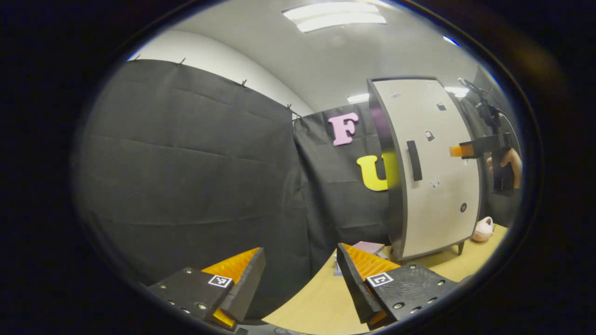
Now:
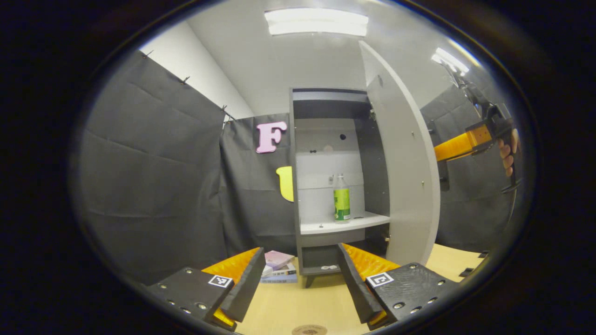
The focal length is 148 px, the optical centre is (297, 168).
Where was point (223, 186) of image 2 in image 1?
[304, 181]
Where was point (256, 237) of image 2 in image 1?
[341, 229]
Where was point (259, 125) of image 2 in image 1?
[330, 119]
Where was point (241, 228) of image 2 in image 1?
[325, 221]
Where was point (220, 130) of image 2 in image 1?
[291, 128]
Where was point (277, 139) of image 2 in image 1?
[352, 130]
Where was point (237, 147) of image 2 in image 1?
[312, 142]
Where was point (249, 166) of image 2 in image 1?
[328, 160]
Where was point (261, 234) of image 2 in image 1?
[347, 226]
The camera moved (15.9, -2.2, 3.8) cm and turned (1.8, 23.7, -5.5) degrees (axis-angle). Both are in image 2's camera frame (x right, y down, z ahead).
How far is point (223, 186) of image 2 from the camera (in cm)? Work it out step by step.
Match in image 1: (304, 181)
Lens distortion: too large to triangulate
Depth by eye ≈ 111.8 cm
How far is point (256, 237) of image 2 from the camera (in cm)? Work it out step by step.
Match in image 1: (341, 229)
Lens distortion: too large to triangulate
Depth by eye ≈ 99.5 cm
